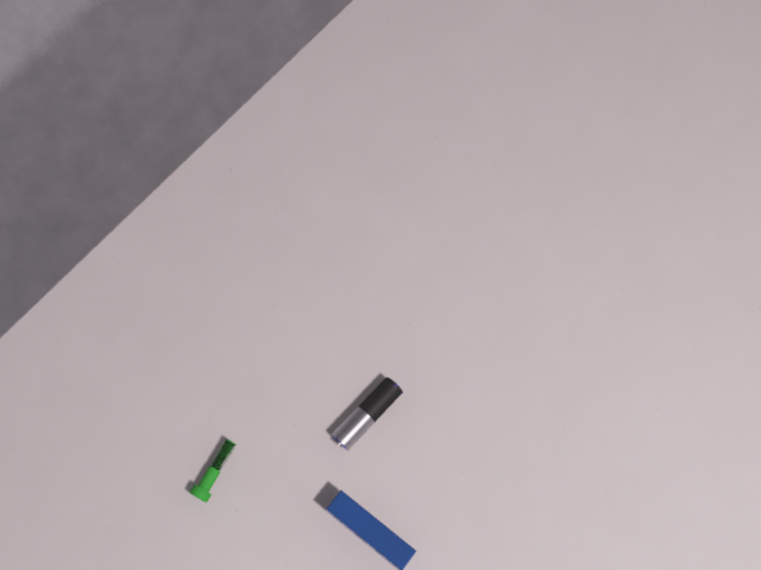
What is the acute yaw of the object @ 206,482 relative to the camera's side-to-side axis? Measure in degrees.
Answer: around 61 deg
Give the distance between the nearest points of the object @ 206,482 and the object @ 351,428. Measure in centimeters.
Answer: around 5.9 centimetres
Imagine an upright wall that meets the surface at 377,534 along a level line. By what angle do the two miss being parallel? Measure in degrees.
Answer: around 90 deg
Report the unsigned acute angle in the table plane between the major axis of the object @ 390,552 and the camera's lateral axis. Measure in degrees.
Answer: around 38 deg
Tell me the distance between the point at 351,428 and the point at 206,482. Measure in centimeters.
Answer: around 9.3 centimetres
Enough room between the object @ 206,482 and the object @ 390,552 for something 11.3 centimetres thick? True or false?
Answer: false
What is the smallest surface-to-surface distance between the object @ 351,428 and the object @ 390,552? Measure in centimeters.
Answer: around 2.5 centimetres
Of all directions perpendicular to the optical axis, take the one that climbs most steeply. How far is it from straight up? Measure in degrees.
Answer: around 73 deg
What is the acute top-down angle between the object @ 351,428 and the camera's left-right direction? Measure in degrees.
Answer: around 47 deg
